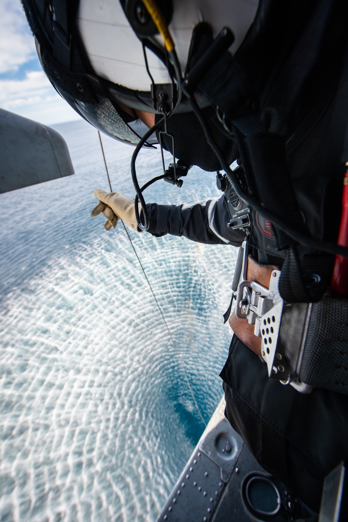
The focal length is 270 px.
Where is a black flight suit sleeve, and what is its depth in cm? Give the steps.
Location: (195, 222)
Endpoints: (149, 215), (244, 233)
Size in the image = √((244 − 149)² + (233 − 215)²) = 97 px
Physical size ≈ 29.4 cm
Distance from the camera = focal length × physical size ÷ size in the image = 270 × 29.4 ÷ 97 = 81.8 cm
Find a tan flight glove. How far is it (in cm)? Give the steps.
Location: (115, 209)
Endpoints: (93, 193), (138, 228)
Size in the image = √((138 − 93)² + (228 − 193)²) = 57 px
Physical size ≈ 19.7 cm
Distance from the camera = focal length × physical size ÷ size in the image = 270 × 19.7 ÷ 57 = 93.3 cm
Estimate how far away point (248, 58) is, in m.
0.367
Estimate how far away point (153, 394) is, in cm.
107.3
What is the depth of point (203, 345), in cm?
126.2
